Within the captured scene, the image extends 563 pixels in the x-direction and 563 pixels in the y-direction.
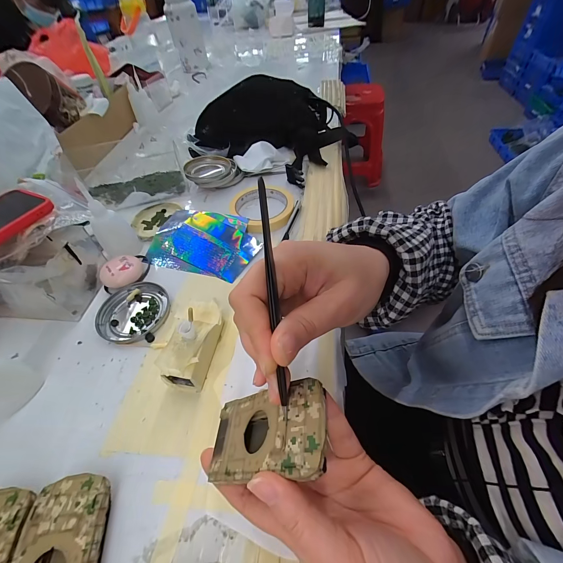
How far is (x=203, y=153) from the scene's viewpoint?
48.3 cm

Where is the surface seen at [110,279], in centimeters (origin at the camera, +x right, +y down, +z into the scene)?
(-20.8, -0.2, 33.5)

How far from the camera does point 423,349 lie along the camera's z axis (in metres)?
0.313

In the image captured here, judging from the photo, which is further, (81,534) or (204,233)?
(204,233)

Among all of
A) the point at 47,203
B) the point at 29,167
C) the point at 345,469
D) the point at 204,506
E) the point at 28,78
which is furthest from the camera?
the point at 28,78

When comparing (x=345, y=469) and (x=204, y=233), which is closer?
(x=345, y=469)

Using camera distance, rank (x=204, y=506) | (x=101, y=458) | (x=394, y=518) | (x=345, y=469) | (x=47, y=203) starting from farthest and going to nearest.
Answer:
(x=47, y=203) > (x=101, y=458) > (x=204, y=506) > (x=345, y=469) > (x=394, y=518)

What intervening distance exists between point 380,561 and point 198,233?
14.41 inches

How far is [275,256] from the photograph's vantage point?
6.07 inches

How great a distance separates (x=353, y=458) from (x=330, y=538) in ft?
0.189

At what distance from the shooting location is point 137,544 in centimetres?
19.7

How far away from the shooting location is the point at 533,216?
201 millimetres

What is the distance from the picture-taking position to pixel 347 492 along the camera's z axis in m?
0.177

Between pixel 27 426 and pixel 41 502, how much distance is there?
0.082 meters

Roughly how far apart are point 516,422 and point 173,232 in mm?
413

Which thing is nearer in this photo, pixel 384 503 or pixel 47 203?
pixel 384 503

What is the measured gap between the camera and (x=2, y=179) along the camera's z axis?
0.372m

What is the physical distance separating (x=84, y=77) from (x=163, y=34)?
687 mm

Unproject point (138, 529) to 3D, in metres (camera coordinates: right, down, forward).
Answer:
(-0.105, 0.182, 0.202)

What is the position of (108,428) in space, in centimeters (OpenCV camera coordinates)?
(-15.4, 13.1, 24.6)

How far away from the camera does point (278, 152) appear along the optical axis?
20.77 inches

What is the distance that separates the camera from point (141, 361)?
11.21 inches

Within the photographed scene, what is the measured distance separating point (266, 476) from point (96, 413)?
202 mm
